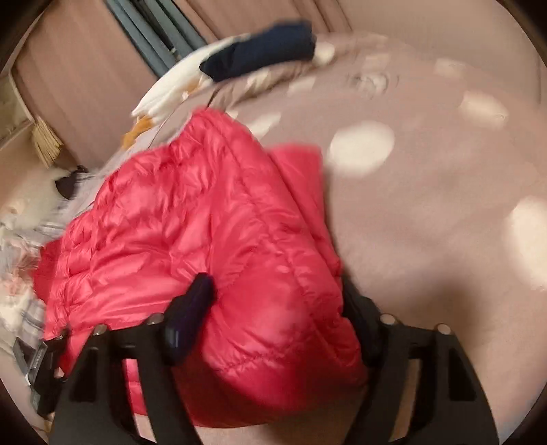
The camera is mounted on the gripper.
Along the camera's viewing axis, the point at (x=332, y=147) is 20.0cm out.
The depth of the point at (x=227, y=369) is 7.2cm.
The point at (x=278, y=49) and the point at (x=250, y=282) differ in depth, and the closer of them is the point at (x=250, y=282).
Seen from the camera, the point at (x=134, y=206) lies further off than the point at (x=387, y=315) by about 8.6cm.
